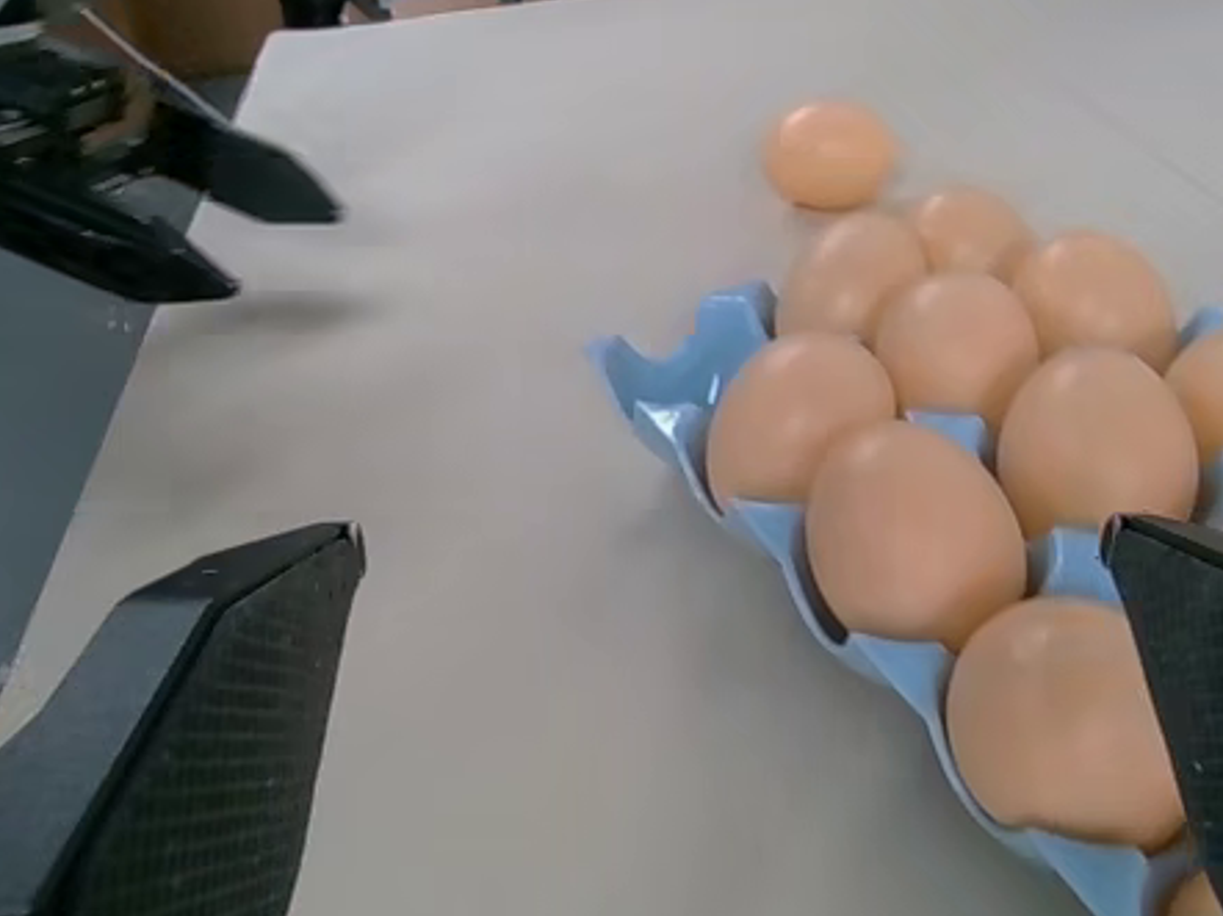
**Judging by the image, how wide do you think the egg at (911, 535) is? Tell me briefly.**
About 42 millimeters, judging by the image.

